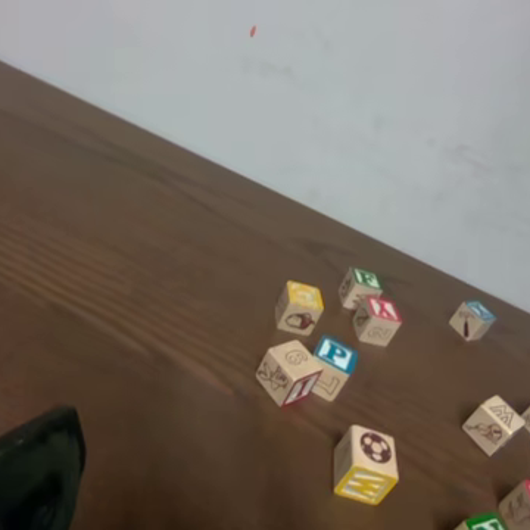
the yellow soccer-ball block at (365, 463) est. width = 4 cm
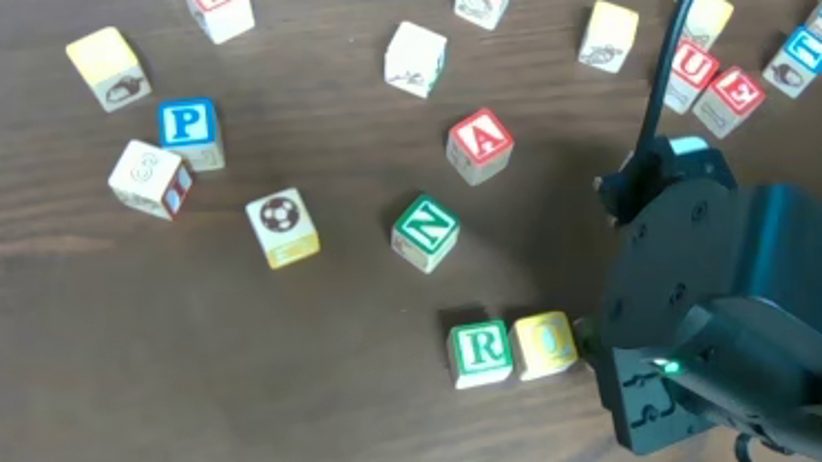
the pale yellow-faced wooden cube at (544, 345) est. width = 3 cm
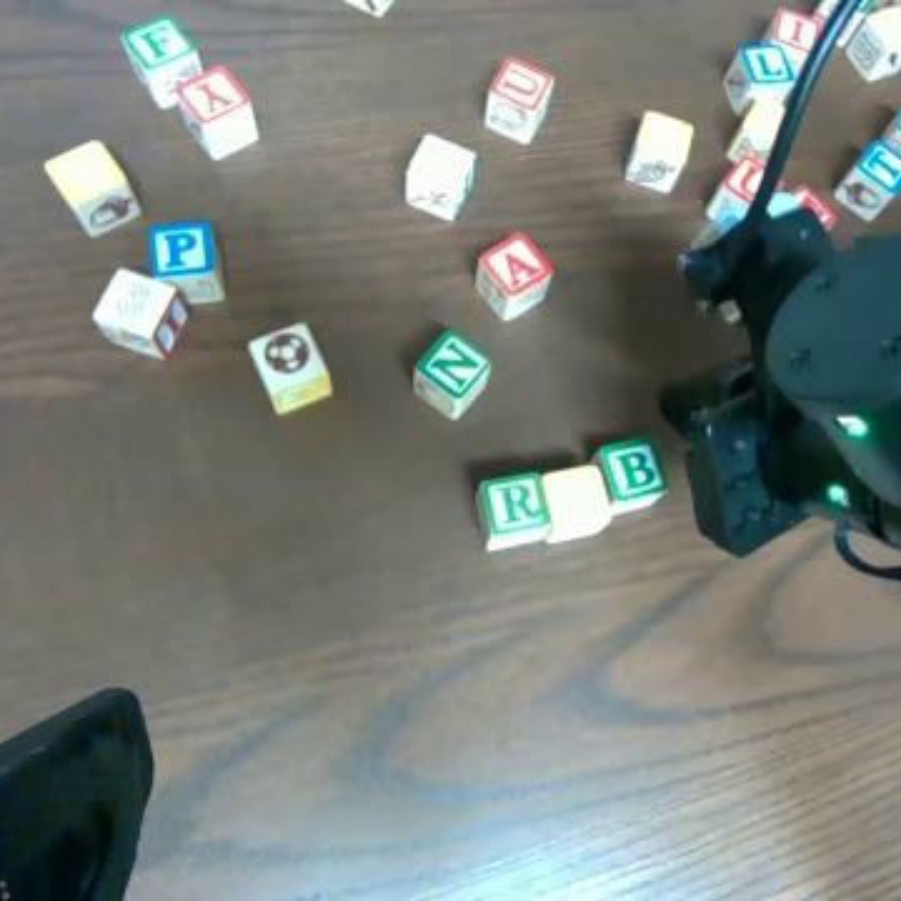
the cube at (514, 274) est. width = 4 cm
